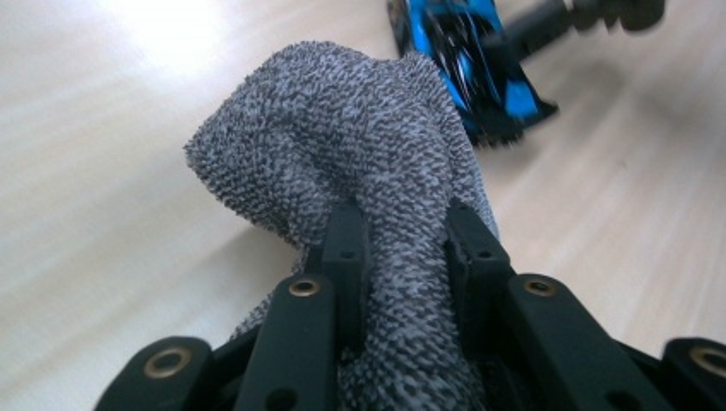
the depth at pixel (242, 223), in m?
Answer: I'd estimate 0.164 meters.
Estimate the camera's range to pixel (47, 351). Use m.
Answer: Approximately 0.129 meters.
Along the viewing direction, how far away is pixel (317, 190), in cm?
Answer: Its depth is about 8.9 centimeters.
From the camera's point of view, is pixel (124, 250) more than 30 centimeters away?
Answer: no
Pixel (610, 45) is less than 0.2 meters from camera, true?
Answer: no
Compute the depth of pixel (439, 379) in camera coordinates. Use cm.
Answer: It's 6.3 centimeters away.
